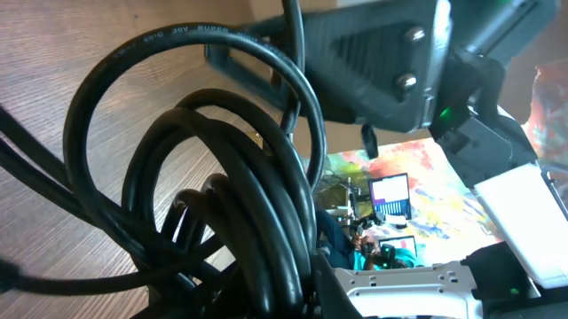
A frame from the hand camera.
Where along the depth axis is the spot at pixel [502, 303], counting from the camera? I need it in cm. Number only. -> 33.4
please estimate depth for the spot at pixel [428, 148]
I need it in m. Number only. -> 2.309
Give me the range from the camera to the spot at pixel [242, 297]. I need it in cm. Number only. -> 6.3
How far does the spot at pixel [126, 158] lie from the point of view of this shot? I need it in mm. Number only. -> 309
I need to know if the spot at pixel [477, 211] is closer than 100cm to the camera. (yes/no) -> no
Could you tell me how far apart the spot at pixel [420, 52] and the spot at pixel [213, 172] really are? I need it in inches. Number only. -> 15.4
